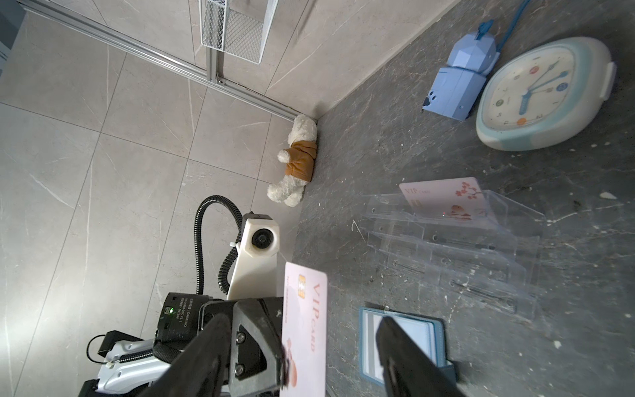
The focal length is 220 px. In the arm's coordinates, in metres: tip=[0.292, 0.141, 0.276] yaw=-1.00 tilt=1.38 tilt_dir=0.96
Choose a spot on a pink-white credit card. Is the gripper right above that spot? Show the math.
Pink-white credit card: pixel (305, 282)
Where the gripper would land: (327, 329)
Error right in the picture ≈ -0.015 m
Error up in the picture ≈ 0.024 m
Picture right, in the arm's axes = (cos(yaw), sin(yaw)) = (cos(-1.00), sin(-1.00)) = (0.540, -0.841)
Picture up, in the arm's axes = (-sin(yaw), cos(yaw)) = (0.841, 0.540)
Move = error right * picture right + error up * picture up = -0.015 * (0.540, -0.841) + 0.024 * (0.841, 0.540) = (0.012, 0.026) m
Goal = tip + move = (0.292, 0.141) + (0.012, 0.026) = (0.304, 0.167) m
Length of the move = sqrt(0.012^2 + 0.026^2) = 0.029 m
Lined up (within 0.02 m)? 0.029 >= 0.02, so no
